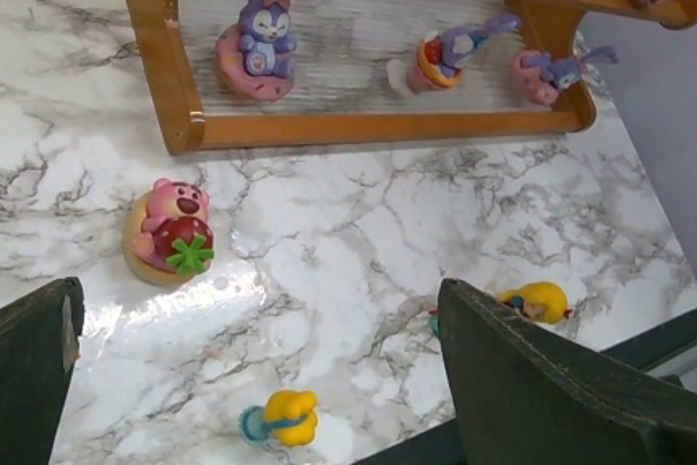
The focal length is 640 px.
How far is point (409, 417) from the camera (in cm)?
45.0
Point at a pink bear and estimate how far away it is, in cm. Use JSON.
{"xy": [171, 198], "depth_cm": 37.3}
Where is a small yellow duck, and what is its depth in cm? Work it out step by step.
Location: (286, 420)
Edge pixels: (278, 392), (278, 441)
Size in pixels = 441 - 392 = 49 px
Actual size ~ 2.6 cm
Depth = focal length * actual size / size in pixels = 640 * 2.6 / 49 = 34.0 cm
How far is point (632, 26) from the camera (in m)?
0.813
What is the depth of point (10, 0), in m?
0.404
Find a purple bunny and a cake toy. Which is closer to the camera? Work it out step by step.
Purple bunny: pixel (265, 20), depth ~ 42.7 cm
Cake toy: pixel (167, 237), depth ~ 35.1 cm
Compare the depths: 35.1 < 42.7
Closer: cake toy
